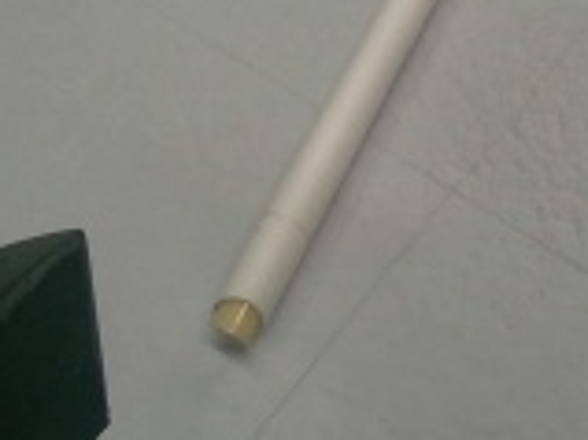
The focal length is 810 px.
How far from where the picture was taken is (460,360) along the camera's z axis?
17.7 centimetres

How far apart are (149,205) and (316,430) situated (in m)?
0.08

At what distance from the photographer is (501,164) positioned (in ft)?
0.64

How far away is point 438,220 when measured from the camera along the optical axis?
0.19 m

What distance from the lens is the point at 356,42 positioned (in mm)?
224

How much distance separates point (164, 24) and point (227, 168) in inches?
2.21

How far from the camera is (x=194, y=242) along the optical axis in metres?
0.21

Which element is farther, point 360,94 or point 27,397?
point 360,94

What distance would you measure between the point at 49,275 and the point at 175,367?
112mm

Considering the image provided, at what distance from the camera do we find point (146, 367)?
7.74 inches

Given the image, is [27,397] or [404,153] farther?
[404,153]

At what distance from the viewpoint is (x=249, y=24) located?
0.24 meters

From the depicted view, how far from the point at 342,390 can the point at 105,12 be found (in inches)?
5.50

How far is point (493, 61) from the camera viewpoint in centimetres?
20.9

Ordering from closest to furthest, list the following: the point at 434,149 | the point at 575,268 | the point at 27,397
the point at 27,397, the point at 575,268, the point at 434,149

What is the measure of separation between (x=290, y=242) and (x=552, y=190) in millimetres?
65

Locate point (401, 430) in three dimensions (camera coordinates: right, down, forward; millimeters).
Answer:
(24, 46, 174)

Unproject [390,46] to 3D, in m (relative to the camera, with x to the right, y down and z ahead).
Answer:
(0.026, -0.045, 0.208)

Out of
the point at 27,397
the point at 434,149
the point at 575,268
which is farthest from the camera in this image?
the point at 434,149

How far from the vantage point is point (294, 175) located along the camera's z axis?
19.6cm

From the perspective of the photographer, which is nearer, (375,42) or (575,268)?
(575,268)

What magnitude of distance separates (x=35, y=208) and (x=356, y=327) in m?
0.10

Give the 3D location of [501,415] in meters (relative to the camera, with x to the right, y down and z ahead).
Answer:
(0.045, 0.042, 0.169)
